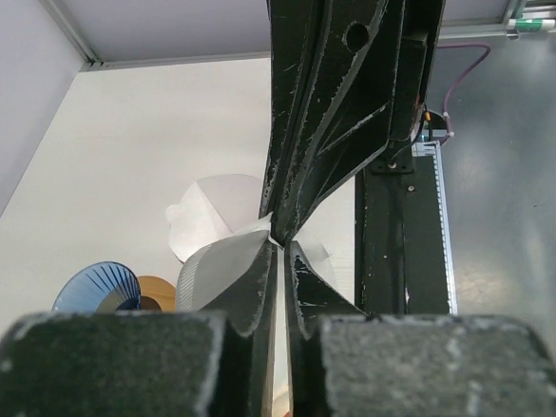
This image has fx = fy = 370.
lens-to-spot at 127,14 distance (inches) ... 34.9
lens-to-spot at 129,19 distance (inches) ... 35.3
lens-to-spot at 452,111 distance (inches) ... 26.7
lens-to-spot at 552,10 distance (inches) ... 29.7
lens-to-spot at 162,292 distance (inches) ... 18.0
